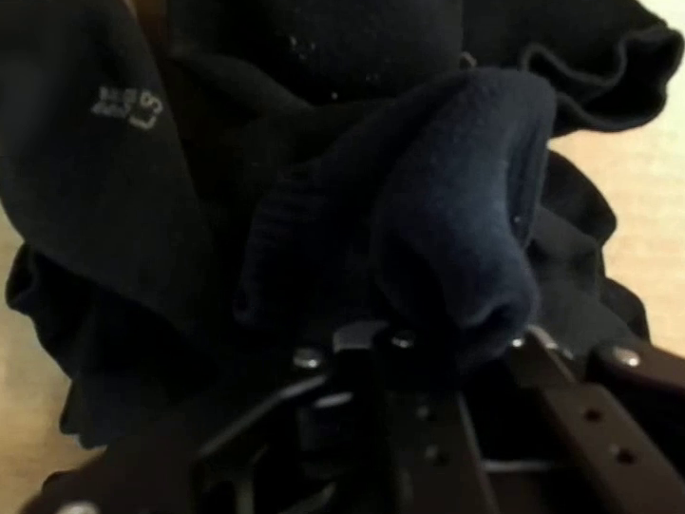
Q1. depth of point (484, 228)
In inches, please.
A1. 4.6 inches

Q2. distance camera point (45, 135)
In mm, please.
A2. 167 millimetres

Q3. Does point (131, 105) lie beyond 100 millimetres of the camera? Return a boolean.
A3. true

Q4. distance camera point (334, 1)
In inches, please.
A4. 6.8 inches

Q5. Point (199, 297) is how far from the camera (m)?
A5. 0.163 metres

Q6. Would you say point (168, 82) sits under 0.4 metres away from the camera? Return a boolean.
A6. true

